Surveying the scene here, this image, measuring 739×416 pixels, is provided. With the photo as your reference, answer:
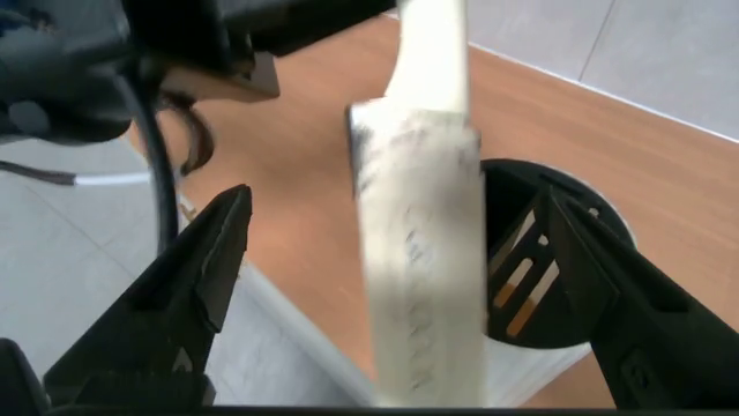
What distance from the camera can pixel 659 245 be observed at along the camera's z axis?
47.0cm

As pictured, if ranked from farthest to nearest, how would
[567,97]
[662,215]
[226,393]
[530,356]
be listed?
[226,393], [567,97], [662,215], [530,356]

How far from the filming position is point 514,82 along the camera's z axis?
70.0 cm

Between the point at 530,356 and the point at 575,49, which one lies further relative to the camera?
the point at 575,49

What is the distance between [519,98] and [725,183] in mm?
318

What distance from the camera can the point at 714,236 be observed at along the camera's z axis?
47.2cm

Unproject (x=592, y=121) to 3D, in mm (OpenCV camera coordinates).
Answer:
(375, -140, 622)

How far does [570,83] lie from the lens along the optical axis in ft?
2.124

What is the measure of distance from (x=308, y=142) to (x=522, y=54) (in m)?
0.415

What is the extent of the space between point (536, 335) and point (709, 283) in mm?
370

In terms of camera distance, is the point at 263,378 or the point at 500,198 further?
the point at 263,378

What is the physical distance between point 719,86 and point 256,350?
131.8 centimetres

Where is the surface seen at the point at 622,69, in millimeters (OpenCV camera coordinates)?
(397, -211, 580)

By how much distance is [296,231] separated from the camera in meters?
0.530

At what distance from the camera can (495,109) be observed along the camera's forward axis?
0.648 meters

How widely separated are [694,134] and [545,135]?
8.24 inches

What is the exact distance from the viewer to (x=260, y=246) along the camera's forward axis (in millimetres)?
520

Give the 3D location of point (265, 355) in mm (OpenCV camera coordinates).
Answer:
(-341, 499, 1259)

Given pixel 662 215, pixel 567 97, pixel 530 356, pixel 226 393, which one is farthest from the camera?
pixel 226 393

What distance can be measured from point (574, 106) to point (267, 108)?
1.822ft

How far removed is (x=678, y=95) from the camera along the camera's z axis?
550mm

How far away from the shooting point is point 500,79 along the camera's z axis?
705 millimetres

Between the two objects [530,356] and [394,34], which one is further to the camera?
[394,34]
